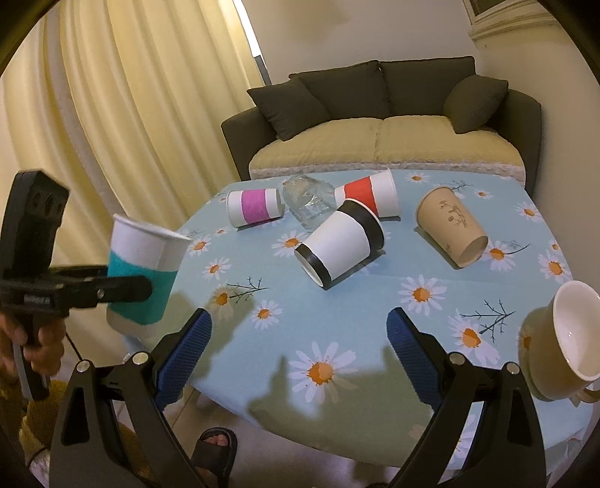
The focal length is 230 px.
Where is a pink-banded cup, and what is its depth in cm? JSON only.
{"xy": [255, 207], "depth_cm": 39.6}
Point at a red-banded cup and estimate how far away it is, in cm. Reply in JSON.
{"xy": [371, 195], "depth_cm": 30.6}
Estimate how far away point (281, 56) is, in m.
1.127
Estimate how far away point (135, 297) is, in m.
0.129
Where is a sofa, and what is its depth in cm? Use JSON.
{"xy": [386, 124], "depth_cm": 88.0}
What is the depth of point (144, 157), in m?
0.758
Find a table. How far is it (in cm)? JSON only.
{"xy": [375, 319], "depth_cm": 21.8}
